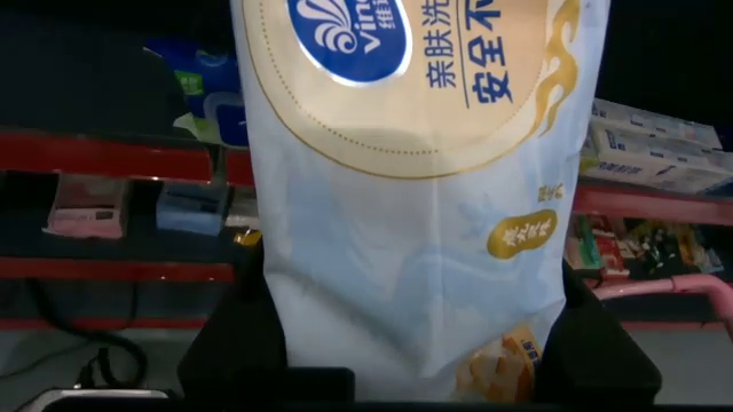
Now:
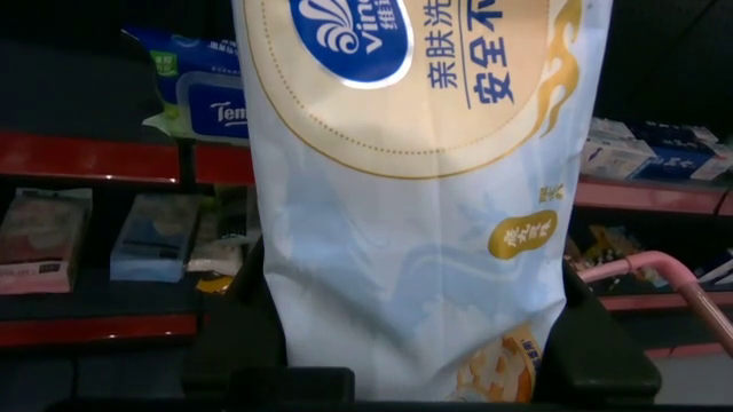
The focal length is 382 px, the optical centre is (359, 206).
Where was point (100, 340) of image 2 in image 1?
[153, 280]
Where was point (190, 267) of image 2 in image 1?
[228, 222]
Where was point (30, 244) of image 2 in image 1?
[86, 190]
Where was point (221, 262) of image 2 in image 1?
[256, 219]
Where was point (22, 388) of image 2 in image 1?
[95, 296]
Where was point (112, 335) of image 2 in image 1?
[163, 277]
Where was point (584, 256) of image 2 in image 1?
[630, 234]
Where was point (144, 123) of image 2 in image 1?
[176, 124]
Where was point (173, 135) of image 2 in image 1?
[203, 141]
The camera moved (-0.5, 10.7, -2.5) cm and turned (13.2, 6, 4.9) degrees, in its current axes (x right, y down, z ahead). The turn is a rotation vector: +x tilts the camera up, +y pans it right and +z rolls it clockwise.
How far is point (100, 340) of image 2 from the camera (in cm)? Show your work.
Match in image 1: (153, 280)
Lens distortion: small
Corrected for the turn = (153, 280) rotated by (-13.2, -6, -4.9) degrees = (90, 409)
Parallax in y = 409 - 340 = 69 px
Pixels from centre = 409 - 206 = 203 px
Depth = (focal length · move down - pixels from centre · move ahead) / parallax = (382 · 10.7 - 203 · (-2.5)) / 69 = (4087.4 - (-507.5)) / 69 = 4594.9 / 69 = 66.6 cm
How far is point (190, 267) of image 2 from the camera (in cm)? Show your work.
Match in image 1: (228, 222)
Lens distortion: small
Corrected for the turn = (228, 222) rotated by (-13.2, -6, -4.9) degrees = (181, 330)
Parallax in y = 330 - 267 = 63 px
Pixels from centre = 330 - 206 = 124 px
Depth = (focal length · move down - pixels from centre · move ahead) / parallax = (382 · 10.7 - 124 · (-2.5)) / 63 = (4087.4 - (-310)) / 63 = 4397.4 / 63 = 69.8 cm
